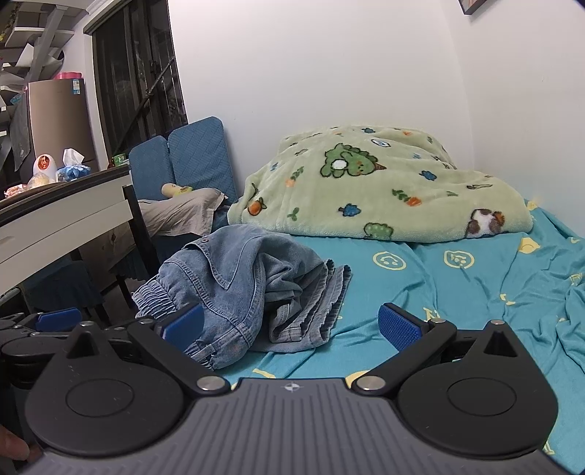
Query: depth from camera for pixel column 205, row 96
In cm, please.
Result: 126.2cm
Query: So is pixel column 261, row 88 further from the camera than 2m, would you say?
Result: no
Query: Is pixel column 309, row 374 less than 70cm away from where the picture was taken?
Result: yes
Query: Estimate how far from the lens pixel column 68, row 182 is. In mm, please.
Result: 539mm
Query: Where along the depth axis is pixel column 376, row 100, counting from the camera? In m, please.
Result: 1.106m
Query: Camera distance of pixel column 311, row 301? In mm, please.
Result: 418mm
